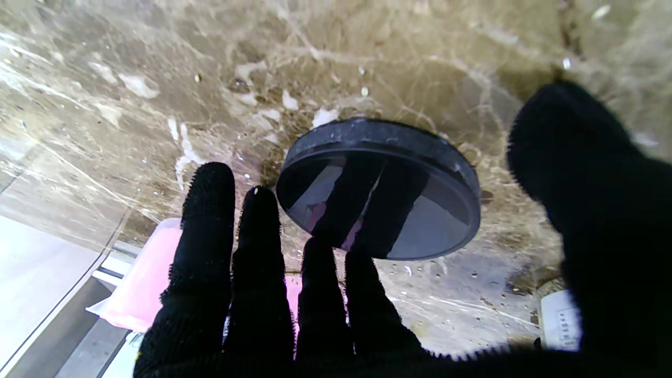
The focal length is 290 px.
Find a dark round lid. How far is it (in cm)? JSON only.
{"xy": [379, 192], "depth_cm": 10.7}
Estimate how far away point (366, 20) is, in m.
0.077
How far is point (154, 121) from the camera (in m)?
0.137
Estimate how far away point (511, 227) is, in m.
0.127
